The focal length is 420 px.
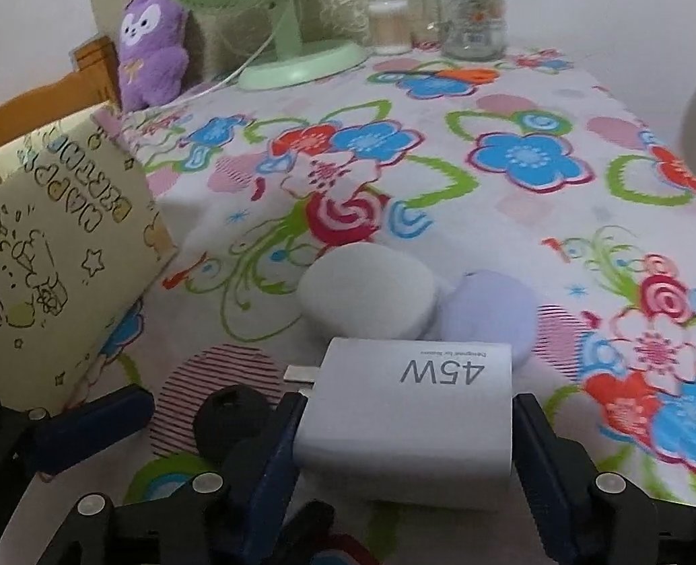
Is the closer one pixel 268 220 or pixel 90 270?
pixel 90 270

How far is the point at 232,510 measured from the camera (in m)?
0.072

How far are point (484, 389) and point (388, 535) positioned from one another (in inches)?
2.08

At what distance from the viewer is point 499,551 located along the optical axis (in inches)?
3.68

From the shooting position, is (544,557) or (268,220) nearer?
(544,557)

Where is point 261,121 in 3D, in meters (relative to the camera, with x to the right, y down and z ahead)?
(-0.086, -0.153, 0.371)

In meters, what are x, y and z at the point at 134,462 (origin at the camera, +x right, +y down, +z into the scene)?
(-0.087, 0.069, 0.137)

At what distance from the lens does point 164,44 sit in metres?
0.504

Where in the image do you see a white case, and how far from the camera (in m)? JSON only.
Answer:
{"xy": [369, 300], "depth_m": 0.151}

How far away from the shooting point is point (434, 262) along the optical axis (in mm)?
184

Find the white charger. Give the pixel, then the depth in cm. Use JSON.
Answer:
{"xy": [413, 415], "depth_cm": 10.0}

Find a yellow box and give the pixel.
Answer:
[19,280]

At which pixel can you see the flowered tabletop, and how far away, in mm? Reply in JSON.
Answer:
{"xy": [548, 213], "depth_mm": 197}

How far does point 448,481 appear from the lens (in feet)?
0.292

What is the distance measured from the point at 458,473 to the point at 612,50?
693 millimetres

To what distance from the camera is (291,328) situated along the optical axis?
17.3 centimetres

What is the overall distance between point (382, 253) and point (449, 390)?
0.253 ft

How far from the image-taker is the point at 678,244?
163 mm

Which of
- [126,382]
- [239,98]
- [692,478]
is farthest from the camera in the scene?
[239,98]

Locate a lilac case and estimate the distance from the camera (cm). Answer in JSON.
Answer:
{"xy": [491, 311], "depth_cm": 14.4}

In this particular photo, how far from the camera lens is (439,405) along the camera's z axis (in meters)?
0.100

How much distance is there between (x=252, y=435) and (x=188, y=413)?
1.44 inches
